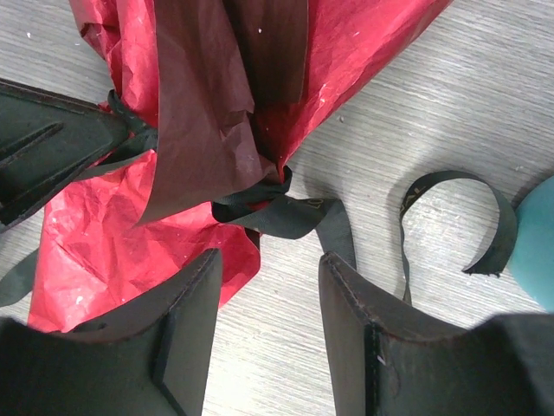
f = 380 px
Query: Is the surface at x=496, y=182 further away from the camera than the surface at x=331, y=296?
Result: yep
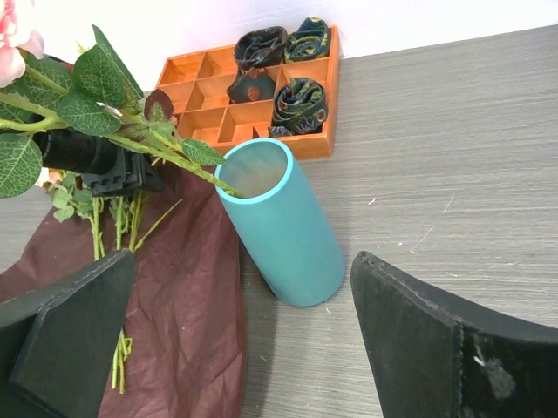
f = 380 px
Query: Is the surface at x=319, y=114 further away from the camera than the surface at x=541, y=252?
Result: yep
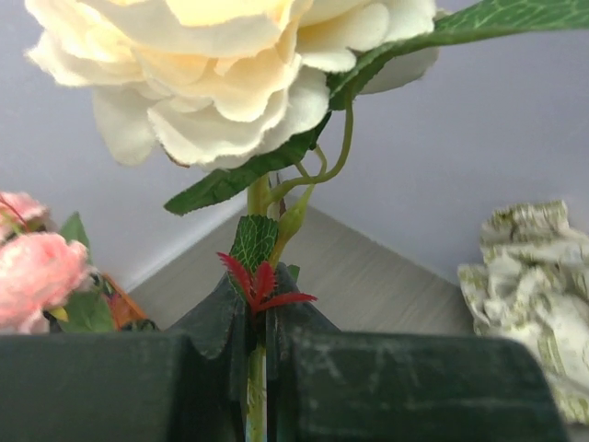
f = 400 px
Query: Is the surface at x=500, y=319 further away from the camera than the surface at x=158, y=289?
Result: nope
